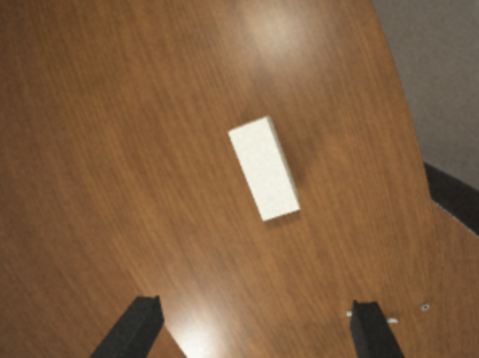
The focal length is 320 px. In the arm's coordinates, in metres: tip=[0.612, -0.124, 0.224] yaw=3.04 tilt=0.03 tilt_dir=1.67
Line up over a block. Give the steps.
Block: pixel (265, 168)
Where the gripper would land: (275, 162)
Error right in the image ≈ -0.012 m
Error up in the image ≈ -0.007 m
Image right, in the arm's axes = (cos(yaw), sin(yaw)) = (cos(3.04), sin(3.04)) = (-0.995, 0.101)
Image up, in the arm's axes = (-sin(yaw), cos(yaw)) = (-0.101, -0.995)
Move = error right × image right + error up × image up = -0.012 × (-0.995, 0.101) + (-0.007) × (-0.101, -0.995) = (0.013, 0.006) m
Target = tip + move = (0.612, -0.124) + (0.013, 0.006) = (0.625, -0.118) m
Length of the move = √(0.013² + 0.006²) = 0.014 m
Lined up to begin with (within 0.02 m)? 0.014 < 0.02, so yes
